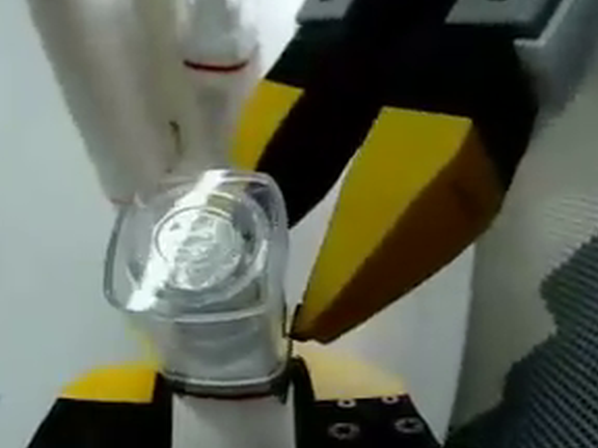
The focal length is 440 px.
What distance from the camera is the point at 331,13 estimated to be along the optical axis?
0.346 ft

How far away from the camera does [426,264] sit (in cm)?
8.1

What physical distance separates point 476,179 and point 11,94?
372mm

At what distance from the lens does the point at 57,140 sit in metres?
0.265

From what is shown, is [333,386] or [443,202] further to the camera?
[333,386]

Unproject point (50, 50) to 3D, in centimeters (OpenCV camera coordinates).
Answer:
(-8.1, -5.7, 12.1)

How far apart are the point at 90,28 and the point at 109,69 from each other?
18 mm

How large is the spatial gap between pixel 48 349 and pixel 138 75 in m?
0.129

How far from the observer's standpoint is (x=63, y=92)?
0.449 ft

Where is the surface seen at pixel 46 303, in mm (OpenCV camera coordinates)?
(-121, 43, 188)

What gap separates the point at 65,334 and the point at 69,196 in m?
0.091

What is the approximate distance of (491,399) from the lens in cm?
16.3

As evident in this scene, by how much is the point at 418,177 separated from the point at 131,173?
0.440 feet

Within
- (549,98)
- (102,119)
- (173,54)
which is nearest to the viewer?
(549,98)

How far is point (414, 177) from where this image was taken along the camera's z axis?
0.239 ft

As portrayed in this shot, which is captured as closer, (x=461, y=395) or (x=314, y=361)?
(x=314, y=361)

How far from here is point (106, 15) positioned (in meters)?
0.126

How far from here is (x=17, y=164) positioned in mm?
249

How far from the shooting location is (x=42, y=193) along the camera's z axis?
0.762 ft

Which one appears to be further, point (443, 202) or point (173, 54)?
point (173, 54)

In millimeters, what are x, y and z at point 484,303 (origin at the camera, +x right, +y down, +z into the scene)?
(88, 38, 191)

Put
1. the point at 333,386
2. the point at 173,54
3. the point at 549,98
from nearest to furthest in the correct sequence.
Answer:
the point at 549,98
the point at 333,386
the point at 173,54

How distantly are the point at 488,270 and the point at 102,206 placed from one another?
207 millimetres
